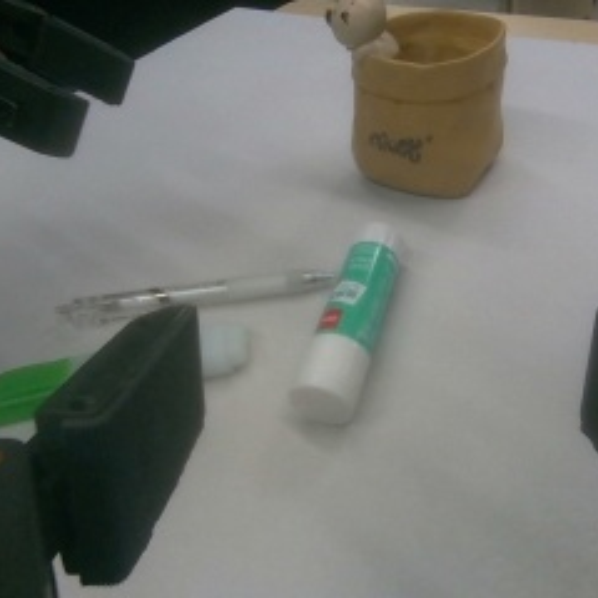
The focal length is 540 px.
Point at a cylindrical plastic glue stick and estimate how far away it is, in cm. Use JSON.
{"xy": [327, 389], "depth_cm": 19.5}
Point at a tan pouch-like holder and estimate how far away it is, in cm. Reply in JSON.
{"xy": [427, 133], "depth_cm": 27.2}
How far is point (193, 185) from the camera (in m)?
0.357
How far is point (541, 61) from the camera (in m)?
0.400
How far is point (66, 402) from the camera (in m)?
0.066
